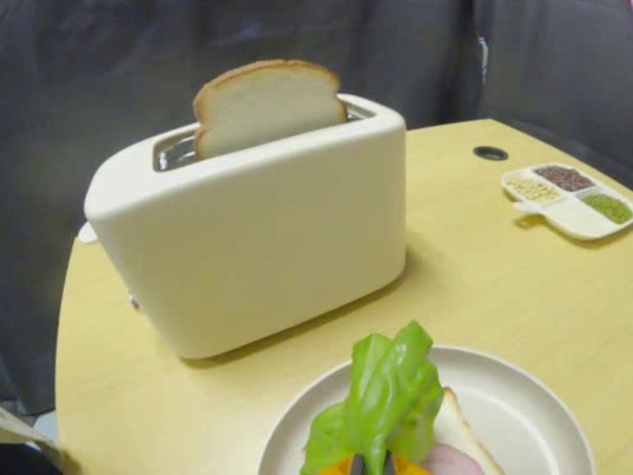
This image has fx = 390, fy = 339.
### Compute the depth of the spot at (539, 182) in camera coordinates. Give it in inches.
Somewhere near 16.8 in.

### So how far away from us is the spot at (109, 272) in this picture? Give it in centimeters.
Roughly 41.2 cm from the viewpoint.

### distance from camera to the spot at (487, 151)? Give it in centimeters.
55.3 cm from the camera.

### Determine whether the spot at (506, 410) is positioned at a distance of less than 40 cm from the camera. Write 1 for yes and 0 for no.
1

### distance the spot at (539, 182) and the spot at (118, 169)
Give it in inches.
That's roughly 17.7 in.

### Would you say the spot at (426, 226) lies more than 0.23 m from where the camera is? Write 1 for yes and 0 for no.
1

